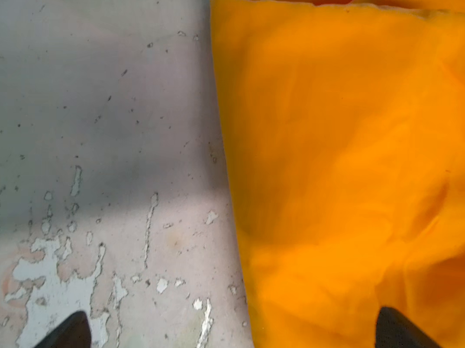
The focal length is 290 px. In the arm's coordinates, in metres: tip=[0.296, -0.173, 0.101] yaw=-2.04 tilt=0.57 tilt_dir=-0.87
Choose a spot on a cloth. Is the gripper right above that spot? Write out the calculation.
Cloth: at (431, 177)
Going straight down, the gripper lands at: (193, 244)
Gap right in the image ≈ 0.135 m
Gap up in the image ≈ 0.039 m
Image right, in the arm's axes = (cos(yaw), sin(yaw)) = (cos(-2.04), sin(-2.04)) = (-0.452, -0.892)
Image up, in the arm's axes = (-sin(yaw), cos(yaw)) = (0.892, -0.452)
Move = gap right × image right + gap up × image up = 0.135 × (-0.452, -0.892) + 0.039 × (0.892, -0.452) = (-0.026, -0.138) m
Target = tip + move = (0.296, -0.173) + (-0.026, -0.138) = (0.270, -0.311) m
Length of the move = √((-0.026)² + (-0.138)²) = 0.140 m
Lined up (within 0.02 m)? 0.140 ≥ 0.02, so no
